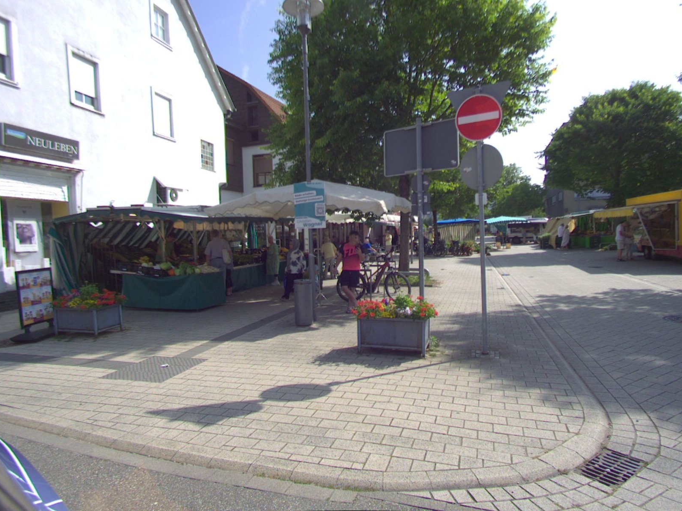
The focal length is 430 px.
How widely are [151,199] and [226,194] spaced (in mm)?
7263

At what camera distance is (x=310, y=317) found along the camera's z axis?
7485 millimetres

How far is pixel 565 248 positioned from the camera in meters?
29.0

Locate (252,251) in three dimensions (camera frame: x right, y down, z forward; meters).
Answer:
(-3.25, -0.16, 15.85)

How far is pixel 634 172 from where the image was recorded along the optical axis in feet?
83.4

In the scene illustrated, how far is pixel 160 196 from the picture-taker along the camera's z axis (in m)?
15.6

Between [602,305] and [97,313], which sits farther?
[602,305]

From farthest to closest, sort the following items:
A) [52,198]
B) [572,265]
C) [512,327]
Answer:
[572,265]
[52,198]
[512,327]

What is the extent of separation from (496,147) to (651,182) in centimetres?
2355

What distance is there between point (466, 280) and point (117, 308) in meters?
10.4

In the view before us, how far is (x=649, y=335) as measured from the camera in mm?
6144

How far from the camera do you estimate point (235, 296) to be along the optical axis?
1180 cm

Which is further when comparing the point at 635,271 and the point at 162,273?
the point at 635,271

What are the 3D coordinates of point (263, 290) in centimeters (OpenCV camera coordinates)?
(-234, 103, 1301)

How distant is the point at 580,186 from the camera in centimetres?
2648

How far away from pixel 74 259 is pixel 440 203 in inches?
856

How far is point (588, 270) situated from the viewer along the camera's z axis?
15.6 metres

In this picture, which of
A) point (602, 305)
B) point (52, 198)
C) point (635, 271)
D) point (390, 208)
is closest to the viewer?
point (390, 208)

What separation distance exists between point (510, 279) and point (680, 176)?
15.9 meters

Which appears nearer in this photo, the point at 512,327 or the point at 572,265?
the point at 512,327

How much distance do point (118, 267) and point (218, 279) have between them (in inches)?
149

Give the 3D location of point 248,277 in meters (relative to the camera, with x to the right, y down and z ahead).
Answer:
(-2.80, 0.65, 12.97)

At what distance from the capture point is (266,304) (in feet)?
33.2
